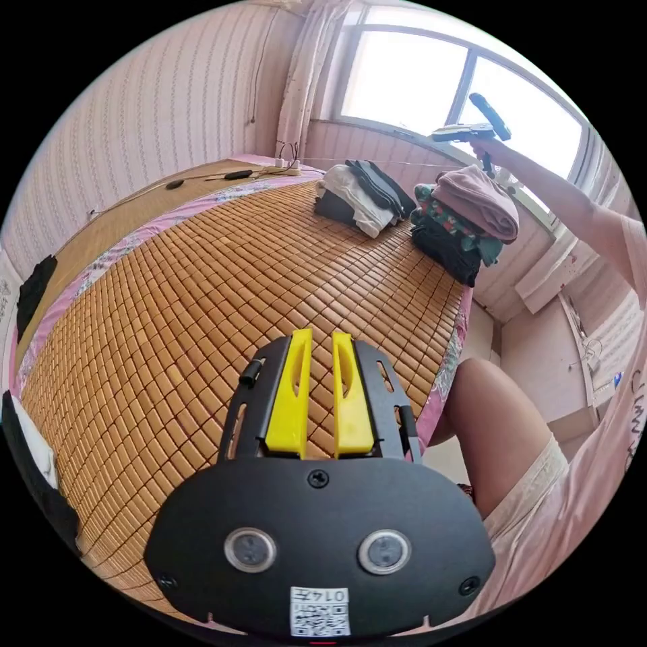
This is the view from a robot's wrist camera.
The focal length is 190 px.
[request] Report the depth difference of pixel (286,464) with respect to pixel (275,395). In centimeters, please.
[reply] -2.9 cm.
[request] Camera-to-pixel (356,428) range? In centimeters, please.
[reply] 6.7 cm.
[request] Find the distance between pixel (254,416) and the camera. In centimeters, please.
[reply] 6.9 cm.
